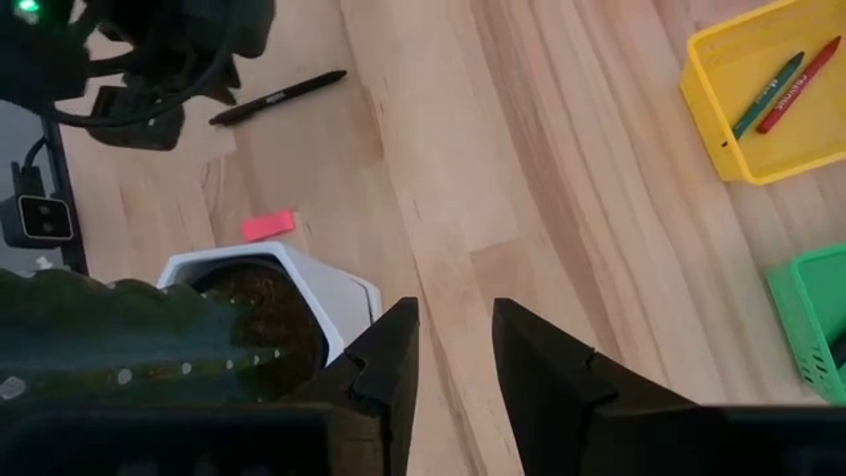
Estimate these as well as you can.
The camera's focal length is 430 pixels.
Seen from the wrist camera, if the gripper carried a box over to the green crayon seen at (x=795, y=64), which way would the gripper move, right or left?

right

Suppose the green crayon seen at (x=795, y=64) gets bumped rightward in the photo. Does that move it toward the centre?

no

